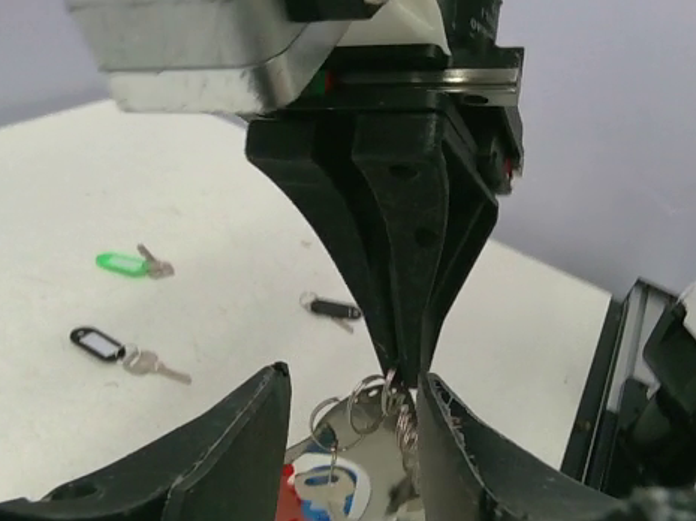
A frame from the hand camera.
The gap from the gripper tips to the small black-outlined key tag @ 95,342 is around 37.2 cm.
